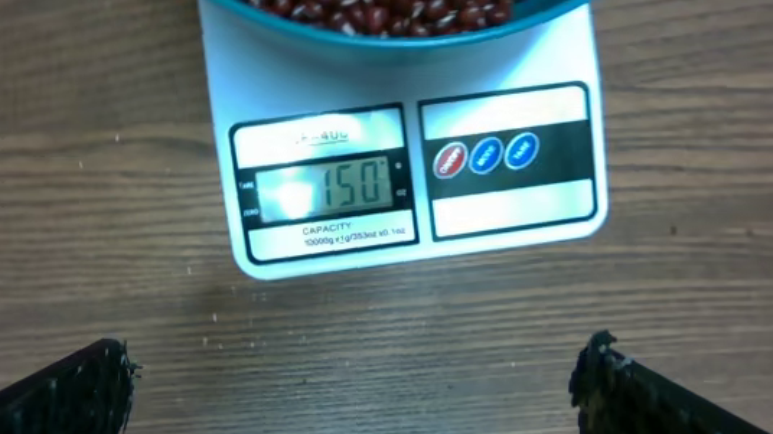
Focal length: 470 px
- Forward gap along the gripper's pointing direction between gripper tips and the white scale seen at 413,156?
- 4.0 in.
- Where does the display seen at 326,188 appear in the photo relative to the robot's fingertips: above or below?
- Above.
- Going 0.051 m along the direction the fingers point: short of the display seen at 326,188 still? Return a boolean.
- True
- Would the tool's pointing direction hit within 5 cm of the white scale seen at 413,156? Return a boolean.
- True
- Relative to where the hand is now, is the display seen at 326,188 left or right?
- Left.
